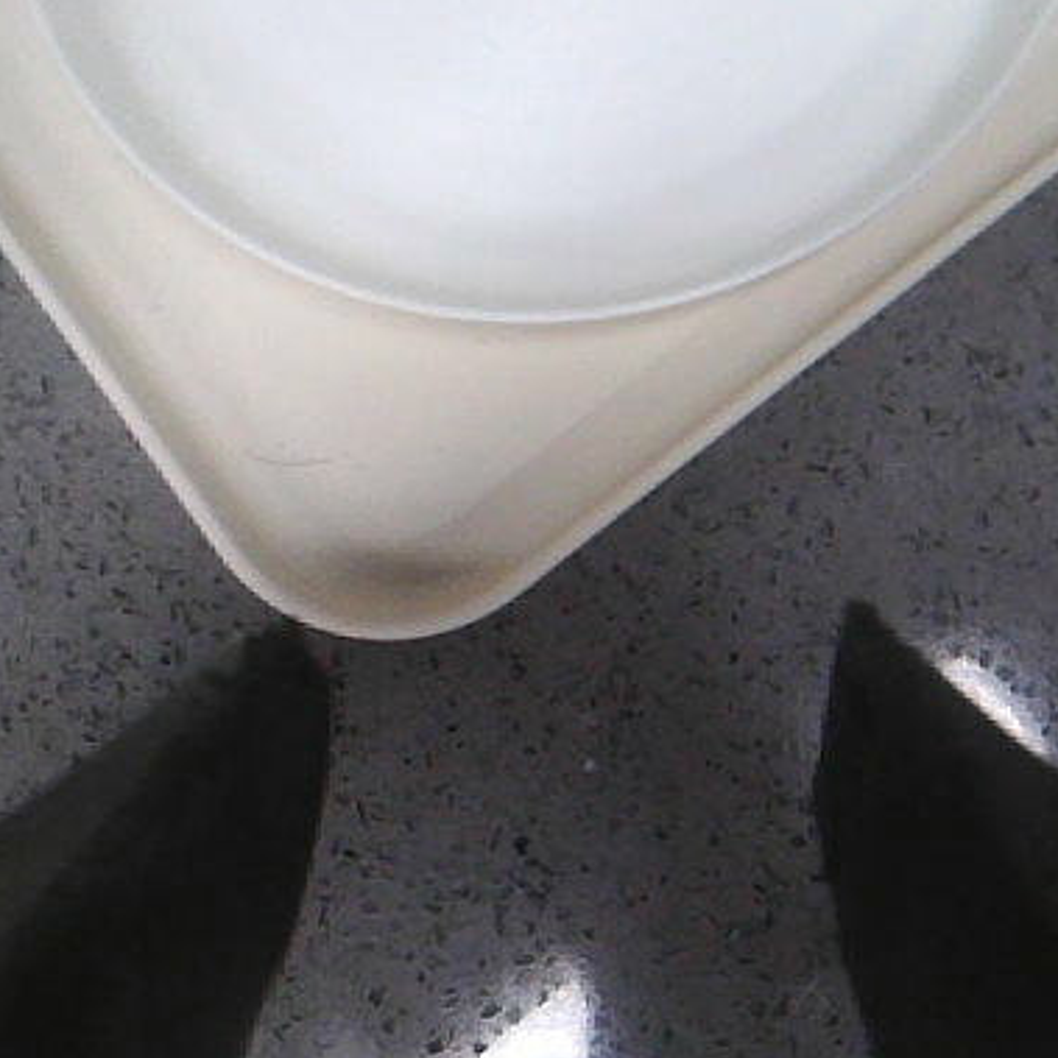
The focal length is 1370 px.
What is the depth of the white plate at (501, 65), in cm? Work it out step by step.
True span ≈ 16.0 cm
Opposite edges: (68, 66), (1011, 66)
Span in the image = 1011 − 68 = 943 px
Depth = focal length × true span / span in the image = 1370 × 16.0 / 943 = 23.2 cm
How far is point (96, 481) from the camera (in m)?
0.237
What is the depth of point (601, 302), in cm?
22.4
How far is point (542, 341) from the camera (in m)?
0.233
